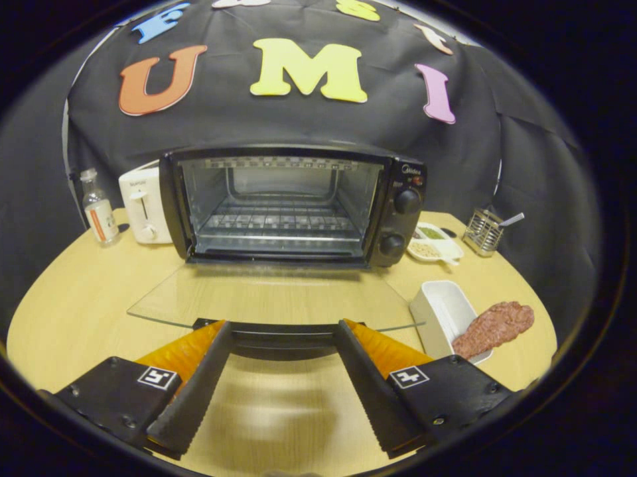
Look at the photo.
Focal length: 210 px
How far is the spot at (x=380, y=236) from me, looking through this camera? 29.9 cm
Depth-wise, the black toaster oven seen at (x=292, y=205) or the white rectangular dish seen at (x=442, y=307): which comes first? The white rectangular dish
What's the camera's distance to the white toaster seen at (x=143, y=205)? 27.5 cm
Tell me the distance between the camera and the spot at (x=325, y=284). 31.1 cm
